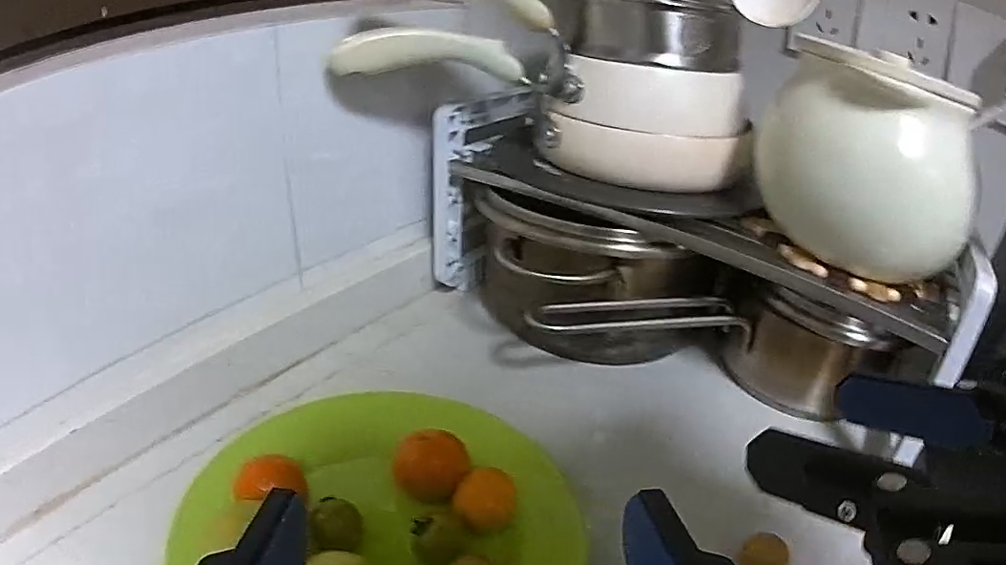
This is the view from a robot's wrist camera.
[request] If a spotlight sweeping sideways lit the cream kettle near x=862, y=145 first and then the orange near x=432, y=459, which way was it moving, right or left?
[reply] left
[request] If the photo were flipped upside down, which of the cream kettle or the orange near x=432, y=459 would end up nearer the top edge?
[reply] the orange
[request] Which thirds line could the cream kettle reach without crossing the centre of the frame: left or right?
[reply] right
